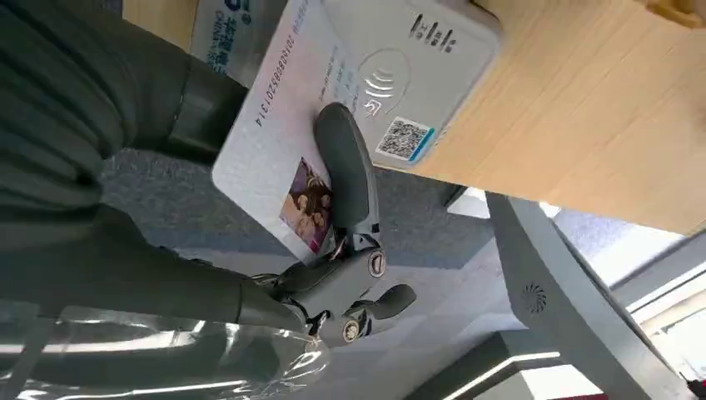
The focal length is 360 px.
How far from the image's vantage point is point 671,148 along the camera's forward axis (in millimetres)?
300

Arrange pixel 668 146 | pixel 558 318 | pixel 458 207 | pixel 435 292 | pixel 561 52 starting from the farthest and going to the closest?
pixel 435 292 → pixel 458 207 → pixel 558 318 → pixel 668 146 → pixel 561 52

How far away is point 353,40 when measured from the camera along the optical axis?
0.14 metres

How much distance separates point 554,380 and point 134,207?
2.97m

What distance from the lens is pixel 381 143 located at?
17.8cm

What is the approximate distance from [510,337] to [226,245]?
2.39m

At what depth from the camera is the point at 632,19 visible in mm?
200

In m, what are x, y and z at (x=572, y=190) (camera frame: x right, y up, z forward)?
(0.185, 0.010, 0.303)

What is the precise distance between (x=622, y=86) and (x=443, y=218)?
1.30 metres

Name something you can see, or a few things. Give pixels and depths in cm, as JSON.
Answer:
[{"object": "white card reader", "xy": [400, 67], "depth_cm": 15.3}]

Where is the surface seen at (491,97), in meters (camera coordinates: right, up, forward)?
(0.082, 0.062, 0.213)

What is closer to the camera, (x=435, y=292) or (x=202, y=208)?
(x=202, y=208)

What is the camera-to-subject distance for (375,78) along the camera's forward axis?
15.3 centimetres

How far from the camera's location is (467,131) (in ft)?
0.74

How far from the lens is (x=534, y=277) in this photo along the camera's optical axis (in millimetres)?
1127

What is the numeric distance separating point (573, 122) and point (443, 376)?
3468 mm

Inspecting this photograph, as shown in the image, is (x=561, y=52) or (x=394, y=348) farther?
(x=394, y=348)

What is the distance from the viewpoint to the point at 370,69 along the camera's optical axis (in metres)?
0.15
